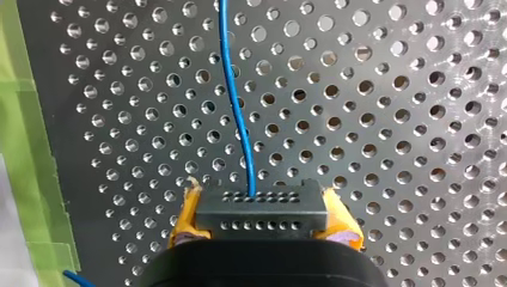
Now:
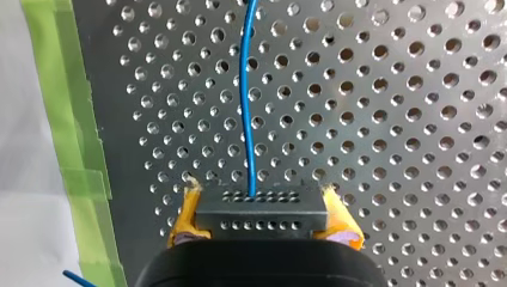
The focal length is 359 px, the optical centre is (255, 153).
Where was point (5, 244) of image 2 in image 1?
out of view
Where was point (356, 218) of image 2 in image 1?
hidden
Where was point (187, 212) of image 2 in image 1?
on the gripper
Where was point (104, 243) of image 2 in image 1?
out of view
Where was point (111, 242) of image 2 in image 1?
out of view
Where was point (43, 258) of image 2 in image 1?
out of view
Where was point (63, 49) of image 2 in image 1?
[27, 127]
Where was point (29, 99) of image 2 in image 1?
out of view
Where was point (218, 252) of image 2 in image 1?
on the gripper
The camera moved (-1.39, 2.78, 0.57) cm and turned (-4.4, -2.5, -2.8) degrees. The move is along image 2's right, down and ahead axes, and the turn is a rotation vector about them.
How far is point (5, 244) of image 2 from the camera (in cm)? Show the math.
In image 1: out of view, so can't triangulate
Estimated depth ≈ 35.1 cm
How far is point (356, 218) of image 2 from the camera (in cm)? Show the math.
In image 1: hidden, so can't triangulate
Estimated depth ≈ 26.1 cm
